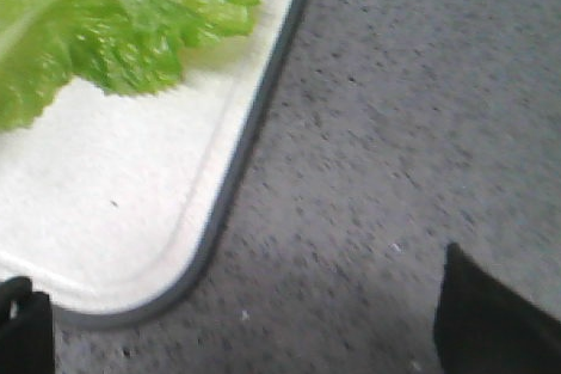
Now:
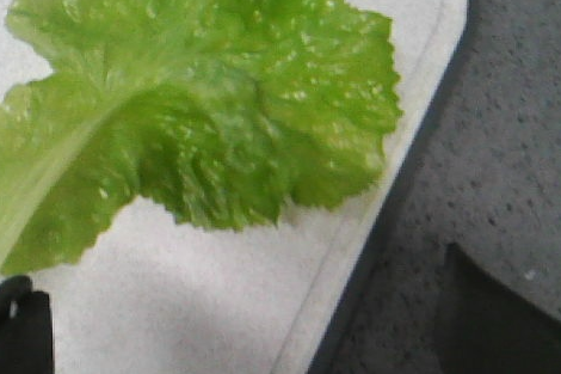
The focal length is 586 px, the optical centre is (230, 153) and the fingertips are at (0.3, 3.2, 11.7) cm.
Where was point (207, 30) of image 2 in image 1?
out of view
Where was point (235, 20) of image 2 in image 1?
out of view
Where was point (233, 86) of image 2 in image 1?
out of view
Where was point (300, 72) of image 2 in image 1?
out of view
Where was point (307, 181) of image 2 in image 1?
[199, 44]
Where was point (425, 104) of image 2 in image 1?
[289, 1]
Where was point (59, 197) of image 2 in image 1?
[10, 76]
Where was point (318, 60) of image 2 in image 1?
out of view
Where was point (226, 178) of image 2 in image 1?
[139, 57]
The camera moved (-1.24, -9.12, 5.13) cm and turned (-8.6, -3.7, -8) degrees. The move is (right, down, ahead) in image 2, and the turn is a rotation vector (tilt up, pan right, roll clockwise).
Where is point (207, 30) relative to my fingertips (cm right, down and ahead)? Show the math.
Same point in image 1: out of view, so can't triangulate
Depth ≈ 19.3 cm
Right of the camera = (x - centre x) * depth / focal length = (207 - 230) * 19.3 / 586 = -0.8 cm
Down from the camera = (y - centre y) * depth / focal length = (30 - 153) * 19.3 / 586 = -4.1 cm
From the fingertips = (right, down, depth) - fingertips = (-0.8, -4.1, 19.3) - (0.3, 3.2, 11.7) = (-1.1, -7.3, 7.6) cm
Would closing now pinch that exact spot? no
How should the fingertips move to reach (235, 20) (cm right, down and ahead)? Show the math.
Same point in image 1: out of view, so can't triangulate
Depth ≈ 19.5 cm
Right of the camera = (x - centre x) * depth / focal length = (235 - 230) * 19.5 / 586 = 0.2 cm
Down from the camera = (y - centre y) * depth / focal length = (20 - 153) * 19.5 / 586 = -4.4 cm
From the fingertips = (right, down, depth) - fingertips = (0.2, -4.4, 19.5) - (0.3, 3.2, 11.7) = (-0.1, -7.6, 7.8) cm
Would closing now pinch that exact spot? no
